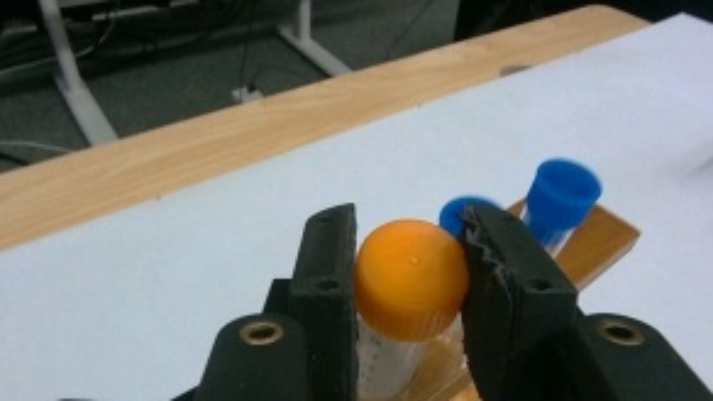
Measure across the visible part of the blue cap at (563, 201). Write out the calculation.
Physical size ≈ 1.4 cm
Opposite edges: (531, 186), (586, 213)
Size in the image = sqrt((586 - 531)^2 + (213 - 186)^2) = 61 px
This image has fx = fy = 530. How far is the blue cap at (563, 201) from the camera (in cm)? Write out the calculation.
Distance = focal length * physical size / size in the image = 530 * 1.4 / 61 = 12.2 cm
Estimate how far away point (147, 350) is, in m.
0.224
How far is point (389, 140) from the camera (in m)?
0.355
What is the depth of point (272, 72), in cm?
167.0
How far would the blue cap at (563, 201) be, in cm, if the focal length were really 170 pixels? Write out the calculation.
Distance = focal length * physical size / size in the image = 170 * 1.4 / 61 = 3.9 cm
